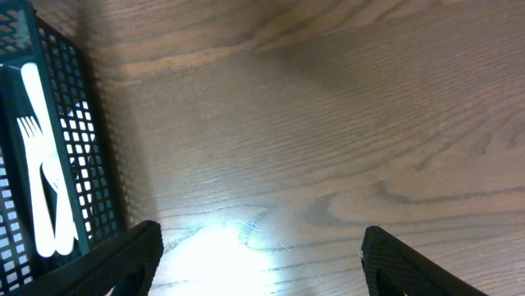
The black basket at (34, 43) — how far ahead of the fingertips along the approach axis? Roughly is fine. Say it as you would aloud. Seventeen centimetres.
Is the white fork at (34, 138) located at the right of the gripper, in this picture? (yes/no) No.
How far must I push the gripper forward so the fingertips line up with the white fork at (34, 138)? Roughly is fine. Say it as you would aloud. Twenty centimetres.
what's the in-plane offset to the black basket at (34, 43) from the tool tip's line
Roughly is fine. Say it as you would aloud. Left by nineteen centimetres; up by six centimetres.
